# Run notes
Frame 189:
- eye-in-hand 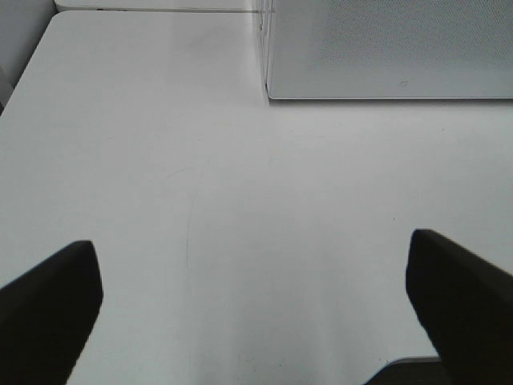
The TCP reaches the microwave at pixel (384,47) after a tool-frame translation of 16.1cm to the right, 4.6cm up and 39.4cm forward.
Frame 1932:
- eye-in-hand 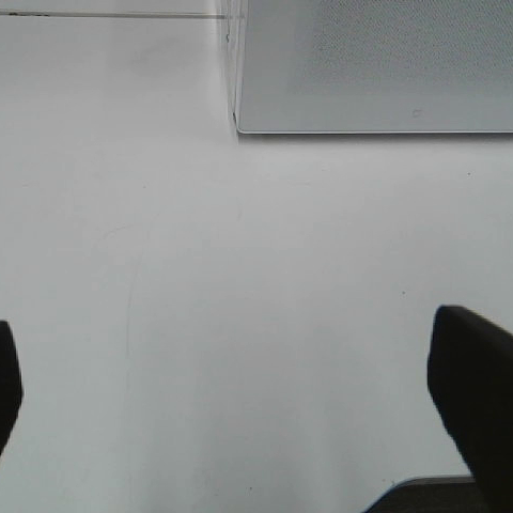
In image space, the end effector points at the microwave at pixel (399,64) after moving up.
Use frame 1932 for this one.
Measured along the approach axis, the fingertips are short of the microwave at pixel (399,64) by 38.9cm.
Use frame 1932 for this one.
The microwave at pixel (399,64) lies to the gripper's right.
